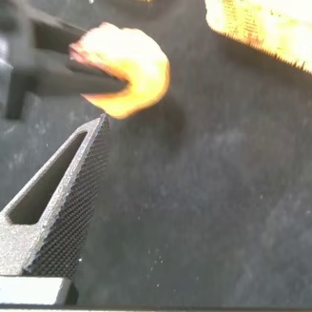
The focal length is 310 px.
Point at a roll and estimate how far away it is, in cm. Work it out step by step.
Position in the image: (125, 69)
Endpoints: (99, 26), (141, 109)
Apparent size = √((141 − 99)² + (109 − 26)²) = 93 px
Physical size ≈ 7.6 cm
Distance = focal length × physical size / apparent size = 310 × 7.6 / 93 = 25.3 cm
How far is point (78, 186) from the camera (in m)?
0.099
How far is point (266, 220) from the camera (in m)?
0.258
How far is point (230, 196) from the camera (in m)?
0.273
